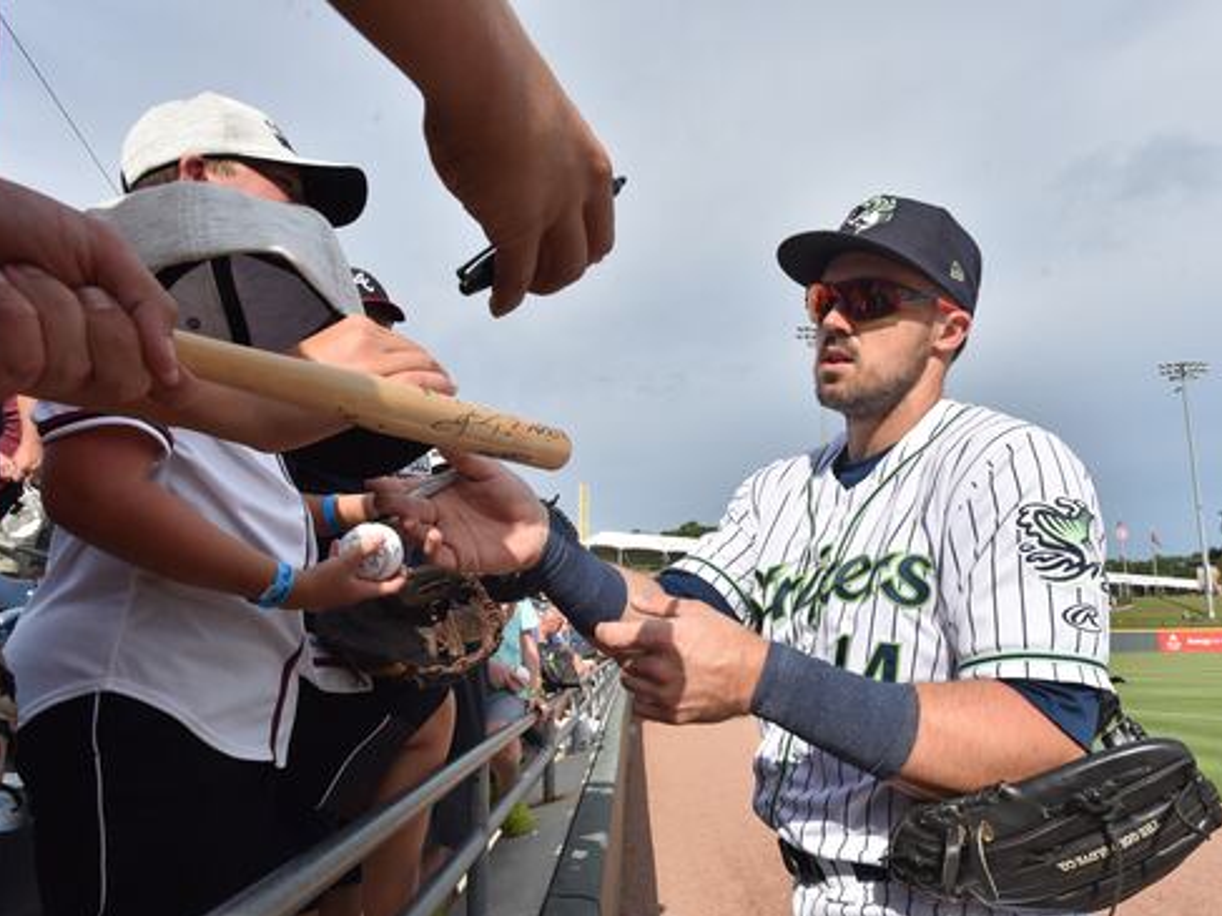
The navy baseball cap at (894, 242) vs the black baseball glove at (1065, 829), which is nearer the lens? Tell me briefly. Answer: The black baseball glove is closer.
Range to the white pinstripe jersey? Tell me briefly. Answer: Estimated at 112.0 centimeters.
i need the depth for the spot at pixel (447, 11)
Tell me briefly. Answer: 53.1 centimeters.
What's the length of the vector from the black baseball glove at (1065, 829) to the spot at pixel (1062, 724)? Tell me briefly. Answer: Estimated: 9.0 centimeters.
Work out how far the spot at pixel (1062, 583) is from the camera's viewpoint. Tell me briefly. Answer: I'd estimate 100.4 centimeters.
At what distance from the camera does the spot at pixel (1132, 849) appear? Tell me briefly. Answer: Maybe 101.8 centimeters.
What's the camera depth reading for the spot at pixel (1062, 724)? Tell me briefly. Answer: Estimated at 100.4 centimeters.
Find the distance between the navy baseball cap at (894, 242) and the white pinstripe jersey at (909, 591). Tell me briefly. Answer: My estimate is 38.9 centimeters.
